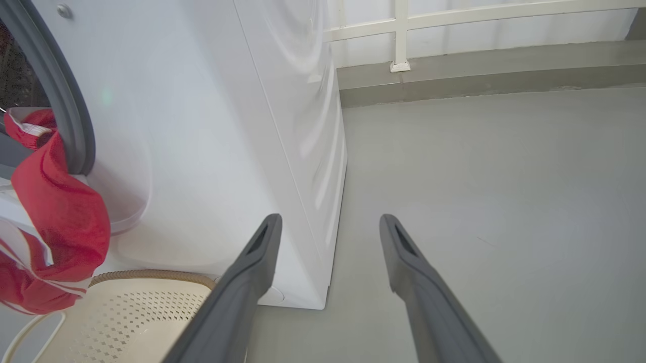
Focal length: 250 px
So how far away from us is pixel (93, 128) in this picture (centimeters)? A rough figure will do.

21 centimeters

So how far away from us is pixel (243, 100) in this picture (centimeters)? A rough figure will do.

17 centimeters

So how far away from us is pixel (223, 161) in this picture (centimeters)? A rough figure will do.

19 centimeters

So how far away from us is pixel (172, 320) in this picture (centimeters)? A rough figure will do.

41 centimeters

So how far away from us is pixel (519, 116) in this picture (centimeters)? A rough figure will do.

64 centimeters

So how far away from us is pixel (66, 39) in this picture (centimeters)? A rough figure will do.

15 centimeters

